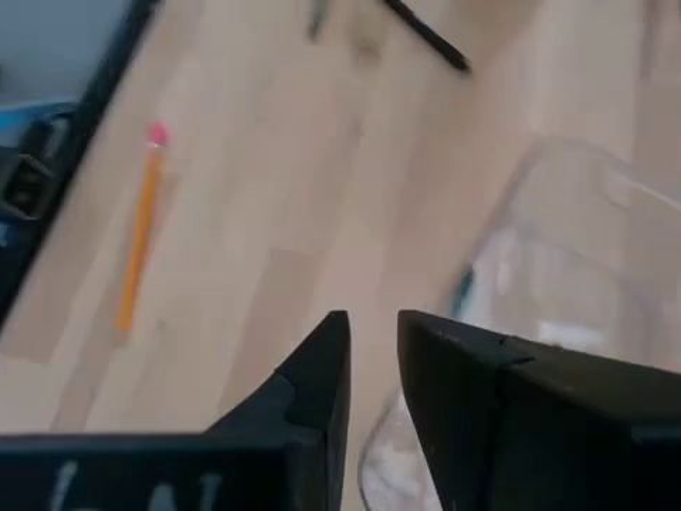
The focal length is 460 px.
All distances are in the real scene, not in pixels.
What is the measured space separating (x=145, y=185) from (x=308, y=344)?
0.36 meters

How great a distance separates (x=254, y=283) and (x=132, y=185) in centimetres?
14.5

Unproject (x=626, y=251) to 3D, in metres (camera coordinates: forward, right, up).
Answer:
(0.379, 0.236, 0.003)

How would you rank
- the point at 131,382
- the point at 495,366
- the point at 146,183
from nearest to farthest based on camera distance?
the point at 495,366 → the point at 131,382 → the point at 146,183

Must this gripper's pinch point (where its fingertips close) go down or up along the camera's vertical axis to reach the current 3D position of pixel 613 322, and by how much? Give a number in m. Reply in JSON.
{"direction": "down", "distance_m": 0.035}

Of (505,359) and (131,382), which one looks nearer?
(505,359)

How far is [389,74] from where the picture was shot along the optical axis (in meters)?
0.44

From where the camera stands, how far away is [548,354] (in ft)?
0.22

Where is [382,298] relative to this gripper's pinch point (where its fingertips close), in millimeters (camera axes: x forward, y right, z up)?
(259, 23, -16)

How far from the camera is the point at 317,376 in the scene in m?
0.07

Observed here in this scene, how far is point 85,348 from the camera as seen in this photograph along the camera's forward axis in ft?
1.18

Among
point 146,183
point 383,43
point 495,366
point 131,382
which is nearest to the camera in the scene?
point 495,366

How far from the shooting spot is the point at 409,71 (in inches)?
17.25

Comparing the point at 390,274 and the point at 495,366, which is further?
the point at 390,274

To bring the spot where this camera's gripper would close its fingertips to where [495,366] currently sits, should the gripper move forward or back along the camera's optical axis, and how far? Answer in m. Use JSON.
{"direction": "back", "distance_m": 0.046}

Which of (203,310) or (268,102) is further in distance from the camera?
(268,102)

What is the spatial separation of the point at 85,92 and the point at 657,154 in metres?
0.53

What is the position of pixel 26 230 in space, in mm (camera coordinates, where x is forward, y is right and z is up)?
(382, -265, 21)

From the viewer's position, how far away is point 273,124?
42.1 centimetres

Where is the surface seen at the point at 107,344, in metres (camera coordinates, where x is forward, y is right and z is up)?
(0.360, -0.184, -0.070)

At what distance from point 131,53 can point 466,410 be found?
0.49 metres

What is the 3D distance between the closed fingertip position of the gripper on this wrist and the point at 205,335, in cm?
28.0

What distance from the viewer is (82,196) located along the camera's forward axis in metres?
0.40

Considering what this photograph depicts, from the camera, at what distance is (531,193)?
396mm

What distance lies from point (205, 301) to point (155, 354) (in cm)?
5.5

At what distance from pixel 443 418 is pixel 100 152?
428mm

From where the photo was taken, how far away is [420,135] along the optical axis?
1.362 feet
